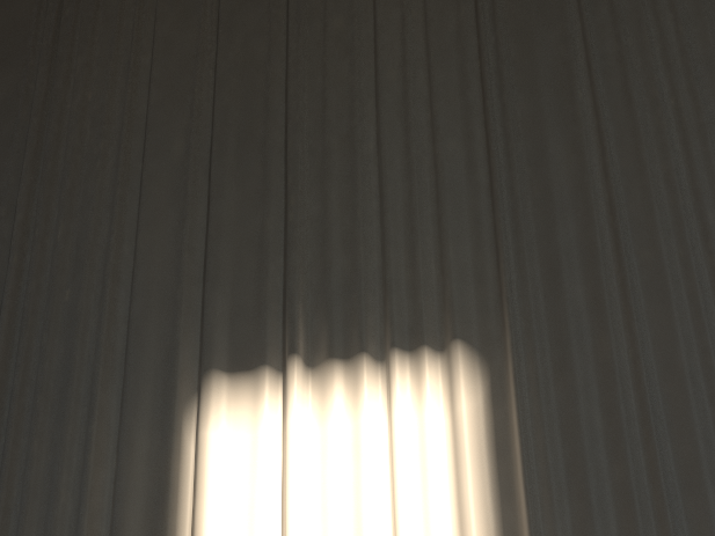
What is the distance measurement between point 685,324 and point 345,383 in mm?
2014

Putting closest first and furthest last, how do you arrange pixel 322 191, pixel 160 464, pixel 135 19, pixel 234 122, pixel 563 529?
pixel 563 529 → pixel 160 464 → pixel 322 191 → pixel 234 122 → pixel 135 19

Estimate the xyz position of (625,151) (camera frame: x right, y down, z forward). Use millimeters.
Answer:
(1685, -715, 6793)

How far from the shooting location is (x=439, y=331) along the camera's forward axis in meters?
6.41

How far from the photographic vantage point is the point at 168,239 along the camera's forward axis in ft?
23.8

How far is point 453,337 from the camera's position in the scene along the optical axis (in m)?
6.28

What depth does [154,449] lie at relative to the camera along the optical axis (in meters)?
6.35

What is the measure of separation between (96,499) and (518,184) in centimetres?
337

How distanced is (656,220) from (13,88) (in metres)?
5.16

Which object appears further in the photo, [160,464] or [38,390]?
[38,390]

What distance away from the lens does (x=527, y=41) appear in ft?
24.4

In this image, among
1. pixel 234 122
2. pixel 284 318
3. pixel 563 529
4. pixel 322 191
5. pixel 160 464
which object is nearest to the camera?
pixel 563 529

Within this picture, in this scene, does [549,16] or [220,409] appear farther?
[549,16]

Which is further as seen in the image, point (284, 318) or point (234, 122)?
point (234, 122)

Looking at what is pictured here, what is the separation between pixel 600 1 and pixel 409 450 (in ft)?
11.5

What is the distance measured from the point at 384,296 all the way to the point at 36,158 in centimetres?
314

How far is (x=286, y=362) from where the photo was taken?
6.42m

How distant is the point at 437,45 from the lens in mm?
7593

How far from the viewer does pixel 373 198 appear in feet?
23.3

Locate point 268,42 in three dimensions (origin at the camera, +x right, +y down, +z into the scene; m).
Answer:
(-0.68, -1.67, 8.05)

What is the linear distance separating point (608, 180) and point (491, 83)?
1.18 m

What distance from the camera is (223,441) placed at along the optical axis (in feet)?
20.5

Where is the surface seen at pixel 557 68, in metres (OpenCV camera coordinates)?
(1.33, -1.30, 7.26)
